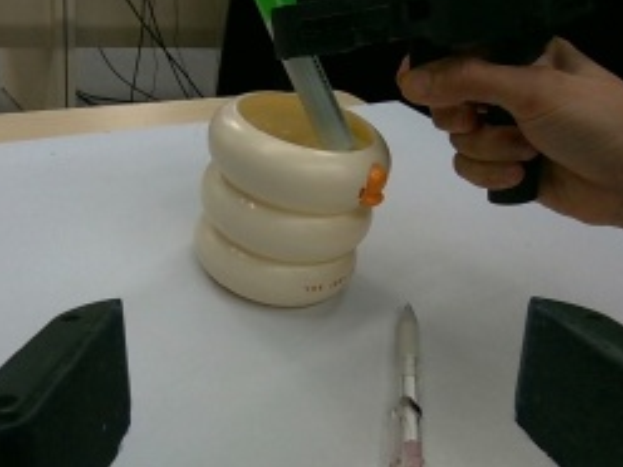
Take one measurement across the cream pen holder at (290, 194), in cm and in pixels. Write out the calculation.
Actual span ~ 9.6 cm
Edge pixels: (204, 175), (369, 227)
Span in pixels = sqrt((369 - 204)**2 + (227 - 175)**2) = 173 px
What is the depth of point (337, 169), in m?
0.266
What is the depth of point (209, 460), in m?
0.233
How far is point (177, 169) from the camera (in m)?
0.431
